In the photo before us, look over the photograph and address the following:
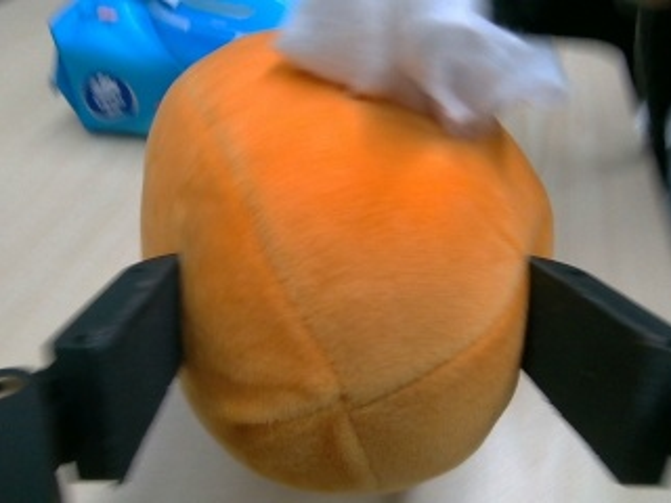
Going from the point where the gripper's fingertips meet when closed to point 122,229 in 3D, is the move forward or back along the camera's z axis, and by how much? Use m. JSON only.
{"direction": "forward", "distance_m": 0.118}

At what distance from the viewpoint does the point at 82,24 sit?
9.65 inches

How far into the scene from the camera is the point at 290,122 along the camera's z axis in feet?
0.252

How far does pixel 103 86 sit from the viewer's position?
25.3 centimetres

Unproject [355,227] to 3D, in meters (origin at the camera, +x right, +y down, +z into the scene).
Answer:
(0.003, -0.004, 0.069)

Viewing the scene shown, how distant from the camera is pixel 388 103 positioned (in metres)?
0.083

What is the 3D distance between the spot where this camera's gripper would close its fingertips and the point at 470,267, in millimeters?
42

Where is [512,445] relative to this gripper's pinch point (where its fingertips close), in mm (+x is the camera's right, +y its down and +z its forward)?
(59, 62, 52)

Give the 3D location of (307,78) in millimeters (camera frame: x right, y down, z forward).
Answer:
(-5, -32, 83)

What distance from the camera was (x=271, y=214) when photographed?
0.070 m

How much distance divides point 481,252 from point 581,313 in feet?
0.058

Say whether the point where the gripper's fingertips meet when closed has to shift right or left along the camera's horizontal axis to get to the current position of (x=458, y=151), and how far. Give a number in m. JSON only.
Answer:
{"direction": "right", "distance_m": 0.019}

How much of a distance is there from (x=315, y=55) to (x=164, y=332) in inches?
2.16

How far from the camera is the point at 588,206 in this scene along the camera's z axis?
9.89 inches

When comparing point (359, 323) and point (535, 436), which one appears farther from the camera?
point (535, 436)

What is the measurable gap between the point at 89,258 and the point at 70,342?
0.179m

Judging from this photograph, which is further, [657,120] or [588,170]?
[657,120]

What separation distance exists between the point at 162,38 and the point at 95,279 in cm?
13.6

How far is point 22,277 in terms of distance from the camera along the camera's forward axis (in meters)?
0.207

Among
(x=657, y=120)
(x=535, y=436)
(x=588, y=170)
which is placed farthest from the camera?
(x=657, y=120)

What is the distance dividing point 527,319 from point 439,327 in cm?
2.5

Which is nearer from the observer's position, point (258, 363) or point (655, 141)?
point (258, 363)

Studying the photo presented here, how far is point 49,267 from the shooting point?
0.697 feet

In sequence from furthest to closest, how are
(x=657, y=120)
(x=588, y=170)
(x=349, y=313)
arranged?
(x=657, y=120)
(x=588, y=170)
(x=349, y=313)

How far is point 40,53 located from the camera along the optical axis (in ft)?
1.203

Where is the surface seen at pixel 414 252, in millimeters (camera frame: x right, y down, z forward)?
(12, 0, 71)

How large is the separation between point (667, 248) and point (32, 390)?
0.269m
